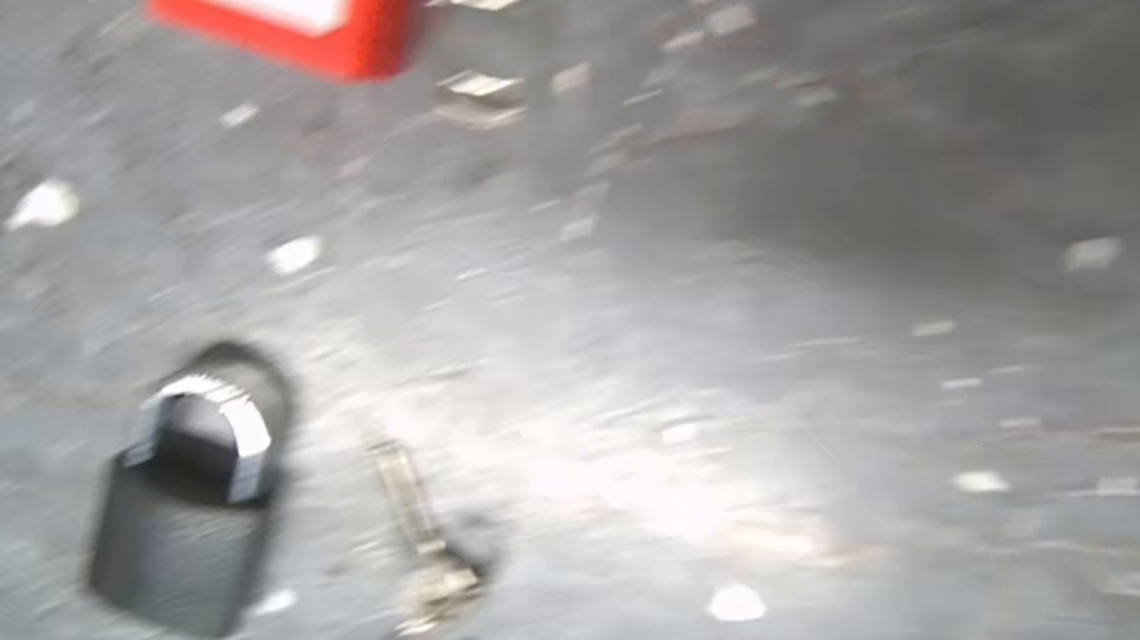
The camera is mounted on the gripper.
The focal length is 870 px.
- Tell me how wide the black padlock is. Round it.
- 3 centimetres.
- What's the distance to the black padlock from the camera position? Round it.
- 17 centimetres.
- Tell me the distance from the viewpoint to the small key seen at (446, 585). Round it.
- 18 centimetres.
